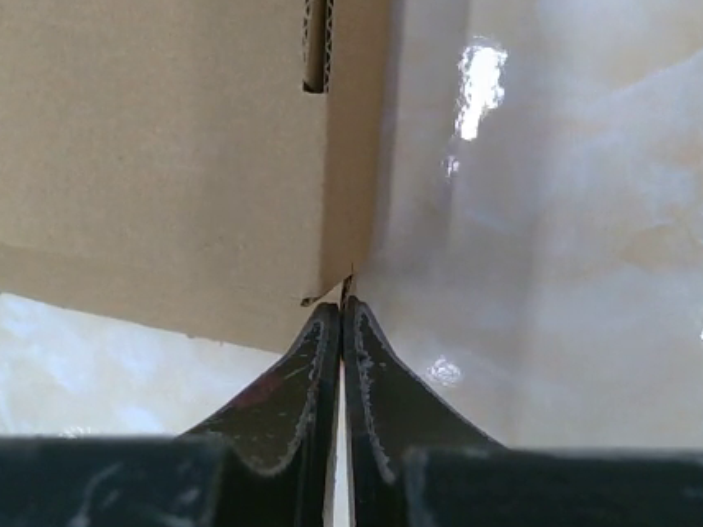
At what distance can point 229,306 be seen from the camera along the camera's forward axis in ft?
0.571

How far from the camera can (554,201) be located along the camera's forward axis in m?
0.139

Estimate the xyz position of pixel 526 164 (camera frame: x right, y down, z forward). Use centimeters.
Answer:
(3.8, -2.2, 13.9)

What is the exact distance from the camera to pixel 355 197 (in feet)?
0.454

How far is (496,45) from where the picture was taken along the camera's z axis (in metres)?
0.133

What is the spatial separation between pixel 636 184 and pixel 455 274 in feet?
0.145

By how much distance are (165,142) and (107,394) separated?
0.342 ft

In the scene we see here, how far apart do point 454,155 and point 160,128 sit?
6.3 centimetres

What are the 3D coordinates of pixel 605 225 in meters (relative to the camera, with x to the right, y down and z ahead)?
(0.055, -0.008, 0.137)

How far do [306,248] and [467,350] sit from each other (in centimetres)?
5.4

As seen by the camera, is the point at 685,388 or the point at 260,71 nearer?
the point at 260,71

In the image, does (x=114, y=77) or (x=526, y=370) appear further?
(x=526, y=370)

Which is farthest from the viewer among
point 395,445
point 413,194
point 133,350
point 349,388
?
point 133,350

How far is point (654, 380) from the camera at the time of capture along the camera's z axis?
0.470 ft

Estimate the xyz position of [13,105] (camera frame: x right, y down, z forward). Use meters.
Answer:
(-0.073, -0.034, 0.137)

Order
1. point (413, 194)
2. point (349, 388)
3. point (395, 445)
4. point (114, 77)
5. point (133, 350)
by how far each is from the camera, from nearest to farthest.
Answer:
point (395, 445), point (349, 388), point (114, 77), point (413, 194), point (133, 350)

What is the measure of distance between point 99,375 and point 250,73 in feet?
0.400

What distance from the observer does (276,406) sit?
88 millimetres

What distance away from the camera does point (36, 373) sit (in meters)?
0.209

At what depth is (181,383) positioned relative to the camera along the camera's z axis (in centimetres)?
18.9

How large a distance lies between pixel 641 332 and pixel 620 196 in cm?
3.1

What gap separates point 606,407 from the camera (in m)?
0.149

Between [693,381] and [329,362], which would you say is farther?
[693,381]
